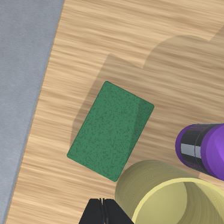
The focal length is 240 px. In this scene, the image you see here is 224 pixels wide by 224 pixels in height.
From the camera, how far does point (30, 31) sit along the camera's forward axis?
1.021m

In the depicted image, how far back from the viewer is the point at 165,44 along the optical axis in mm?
305

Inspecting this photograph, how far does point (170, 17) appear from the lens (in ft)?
1.010

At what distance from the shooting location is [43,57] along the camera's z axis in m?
1.020

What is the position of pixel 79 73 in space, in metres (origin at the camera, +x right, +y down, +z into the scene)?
(-0.040, -0.046, 0.292)

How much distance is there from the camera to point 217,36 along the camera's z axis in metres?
0.312

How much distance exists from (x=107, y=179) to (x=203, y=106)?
14.4cm

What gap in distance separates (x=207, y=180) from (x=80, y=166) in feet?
0.495

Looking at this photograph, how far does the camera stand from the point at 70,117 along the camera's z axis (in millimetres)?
288

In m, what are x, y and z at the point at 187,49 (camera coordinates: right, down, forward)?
(0.090, -0.076, 0.307)

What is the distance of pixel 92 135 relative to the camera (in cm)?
26.1

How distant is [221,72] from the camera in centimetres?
30.9

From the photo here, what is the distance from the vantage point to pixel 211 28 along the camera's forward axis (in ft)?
1.023

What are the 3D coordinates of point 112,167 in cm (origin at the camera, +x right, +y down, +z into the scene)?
(-0.1, 6.0, 26.1)
